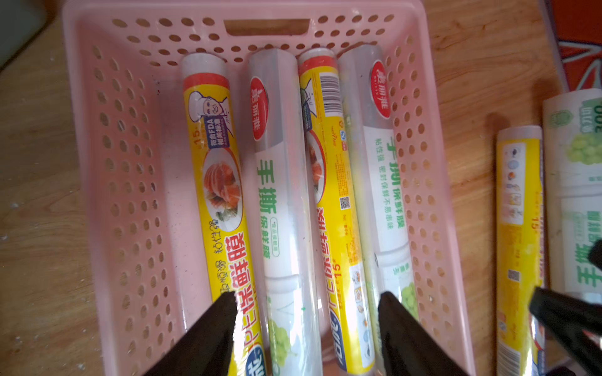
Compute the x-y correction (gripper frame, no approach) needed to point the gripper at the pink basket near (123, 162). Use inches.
5.3 left / 1.2 up

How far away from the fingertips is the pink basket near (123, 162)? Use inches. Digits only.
6.3

